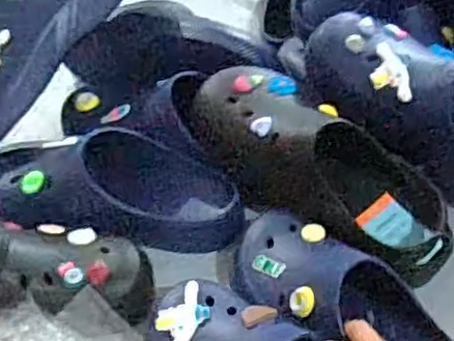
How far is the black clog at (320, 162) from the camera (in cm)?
62.1
